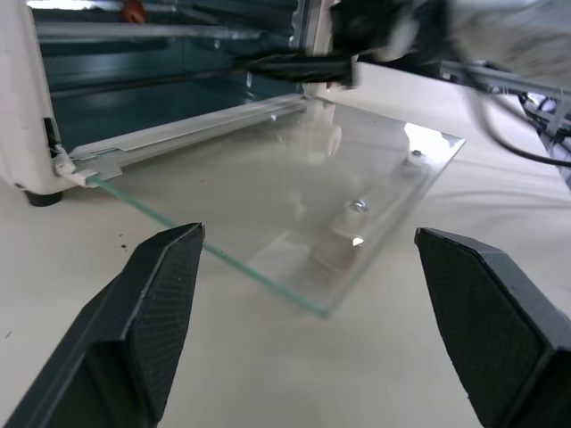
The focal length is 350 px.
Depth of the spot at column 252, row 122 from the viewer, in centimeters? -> It's roughly 34 centimeters from the lens.
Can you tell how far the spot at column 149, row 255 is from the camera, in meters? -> Close to 0.07 meters.
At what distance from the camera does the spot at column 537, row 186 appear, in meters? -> Roughly 0.35 meters from the viewpoint.
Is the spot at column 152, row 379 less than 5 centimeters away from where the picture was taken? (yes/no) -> No.
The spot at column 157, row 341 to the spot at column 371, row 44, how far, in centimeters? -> Around 27 centimeters.
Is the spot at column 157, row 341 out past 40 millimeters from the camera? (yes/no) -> Yes.
